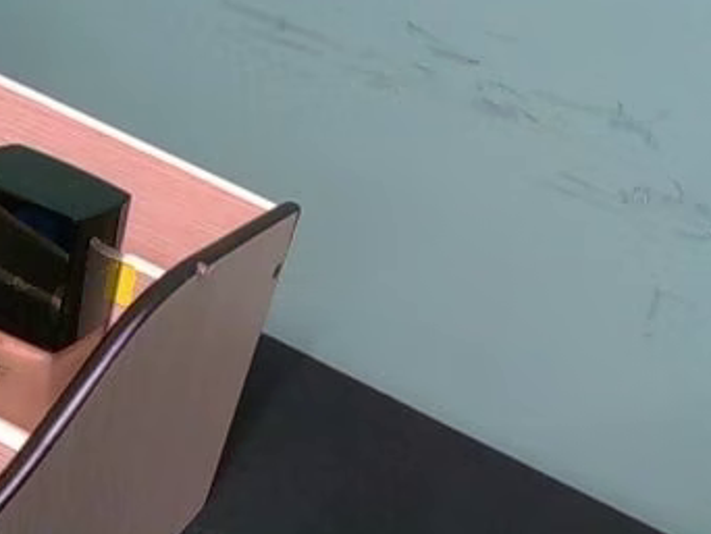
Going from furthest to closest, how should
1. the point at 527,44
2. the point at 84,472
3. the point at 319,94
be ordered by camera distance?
the point at 319,94 → the point at 527,44 → the point at 84,472

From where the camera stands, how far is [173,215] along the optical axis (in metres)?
0.286

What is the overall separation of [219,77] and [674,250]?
0.827 ft

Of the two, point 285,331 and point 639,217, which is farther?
point 285,331

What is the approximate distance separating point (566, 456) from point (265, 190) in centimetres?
22.2

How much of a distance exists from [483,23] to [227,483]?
0.241 m

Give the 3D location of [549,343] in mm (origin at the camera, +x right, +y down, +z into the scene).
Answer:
(103, 41, 426)

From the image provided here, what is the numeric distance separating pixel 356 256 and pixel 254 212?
180 millimetres

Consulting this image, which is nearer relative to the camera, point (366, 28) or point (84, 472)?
point (84, 472)

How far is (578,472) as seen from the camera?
17.38 inches

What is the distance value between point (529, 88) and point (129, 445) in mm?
258

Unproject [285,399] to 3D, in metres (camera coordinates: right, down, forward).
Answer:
(-0.034, 0.067, 0.414)

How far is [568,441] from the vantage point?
0.438m

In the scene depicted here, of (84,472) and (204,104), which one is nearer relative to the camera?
(84,472)

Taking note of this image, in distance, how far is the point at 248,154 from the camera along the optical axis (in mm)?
454

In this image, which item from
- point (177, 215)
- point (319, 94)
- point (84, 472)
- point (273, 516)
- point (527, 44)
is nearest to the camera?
point (84, 472)

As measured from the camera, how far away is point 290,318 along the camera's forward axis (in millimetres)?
477

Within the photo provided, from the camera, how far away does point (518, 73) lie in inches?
15.41

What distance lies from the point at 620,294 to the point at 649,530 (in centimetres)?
12.4

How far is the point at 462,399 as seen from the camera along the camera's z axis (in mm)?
453

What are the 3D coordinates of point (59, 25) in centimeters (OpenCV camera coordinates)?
(-16.4, -13.4, 47.2)

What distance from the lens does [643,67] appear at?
14.60 inches

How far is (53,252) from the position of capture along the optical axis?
0.682 feet
